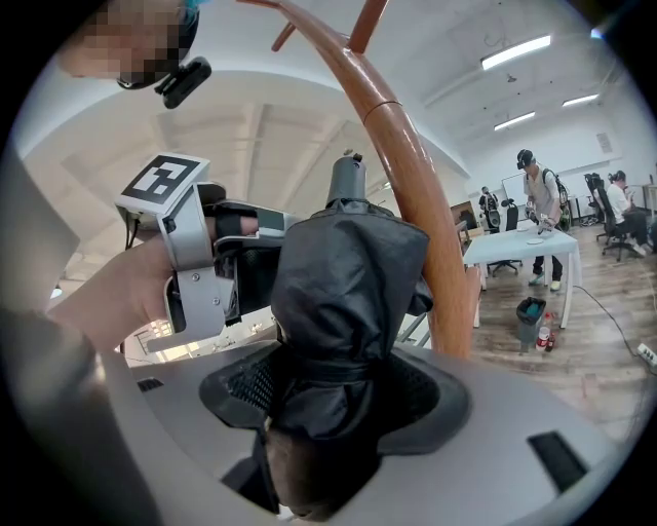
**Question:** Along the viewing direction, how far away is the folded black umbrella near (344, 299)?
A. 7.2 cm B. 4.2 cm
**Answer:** A

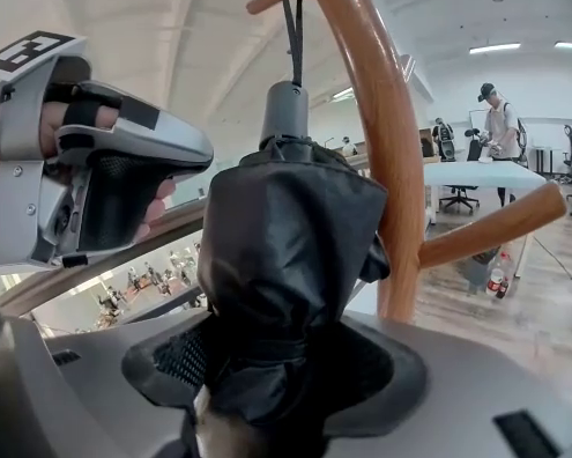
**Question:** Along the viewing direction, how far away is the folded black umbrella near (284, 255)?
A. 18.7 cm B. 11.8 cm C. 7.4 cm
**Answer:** C

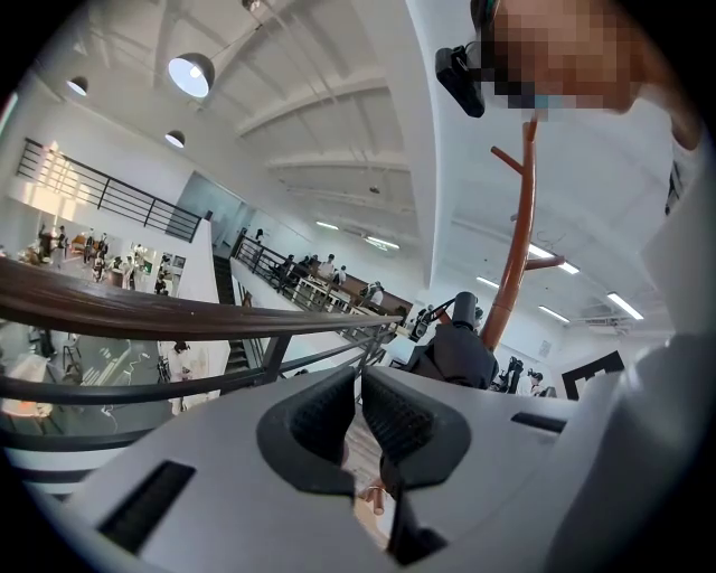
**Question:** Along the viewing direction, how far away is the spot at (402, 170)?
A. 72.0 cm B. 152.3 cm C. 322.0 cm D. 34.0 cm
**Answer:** C

